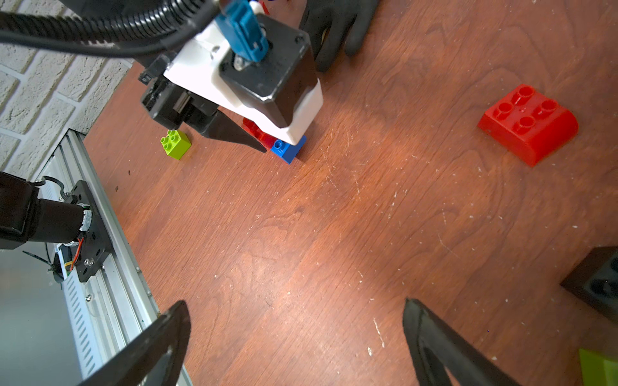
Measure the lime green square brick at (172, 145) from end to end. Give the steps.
True size ≈ 3.7 cm
Edges: (166, 153), (183, 133)
Size in the image = √((183 - 166)² + (153 - 133)²) = 26 px
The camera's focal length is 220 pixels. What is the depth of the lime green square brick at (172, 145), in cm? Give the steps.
Distance from the camera = focal length × true size / size in the image = 220 × 3.7 / 26 = 31.3 cm
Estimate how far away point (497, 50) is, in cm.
18.7
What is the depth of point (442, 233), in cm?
17.1
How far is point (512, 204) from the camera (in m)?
0.16
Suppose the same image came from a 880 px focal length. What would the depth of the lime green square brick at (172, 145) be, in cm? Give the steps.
Distance from the camera = focal length × true size / size in the image = 880 × 3.7 / 26 = 125.2 cm
